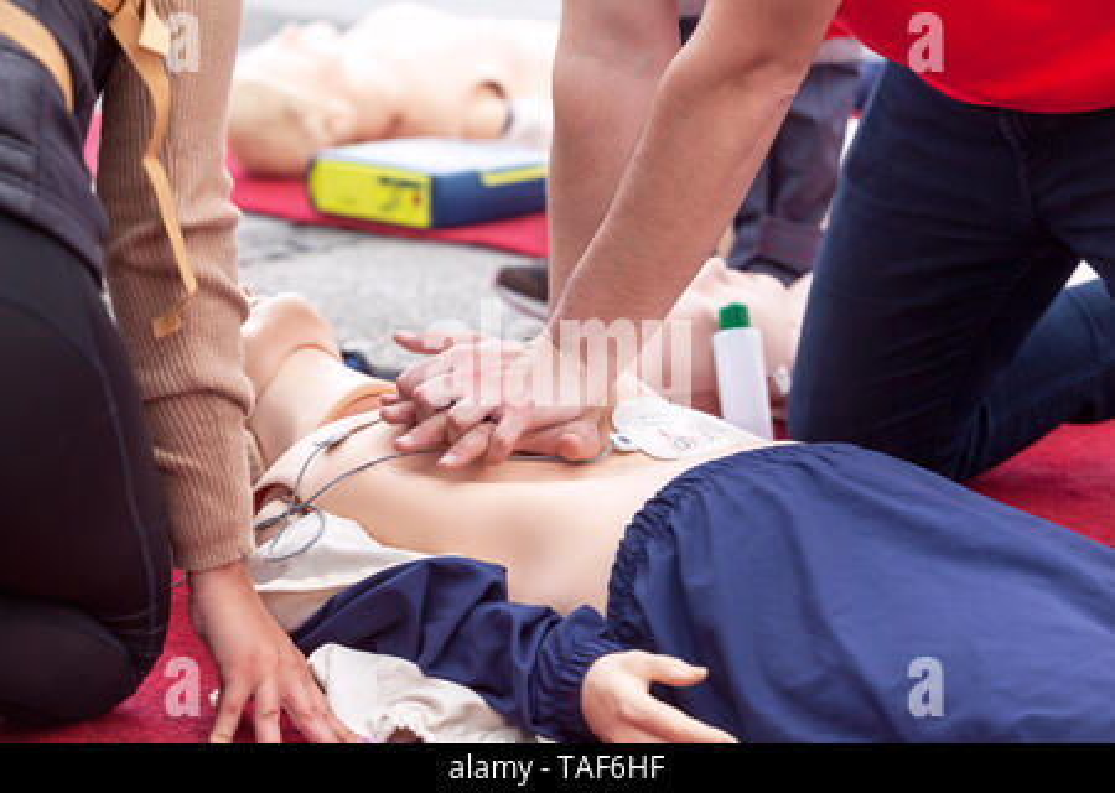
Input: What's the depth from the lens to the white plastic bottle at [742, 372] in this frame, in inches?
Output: 75.4 inches
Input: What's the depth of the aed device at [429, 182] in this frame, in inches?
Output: 116.3 inches
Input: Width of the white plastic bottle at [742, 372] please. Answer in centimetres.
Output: 4.7 centimetres
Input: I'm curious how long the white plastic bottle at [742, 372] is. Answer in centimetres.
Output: 13.2 centimetres
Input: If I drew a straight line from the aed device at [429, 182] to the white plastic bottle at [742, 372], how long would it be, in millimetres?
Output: 1145 millimetres
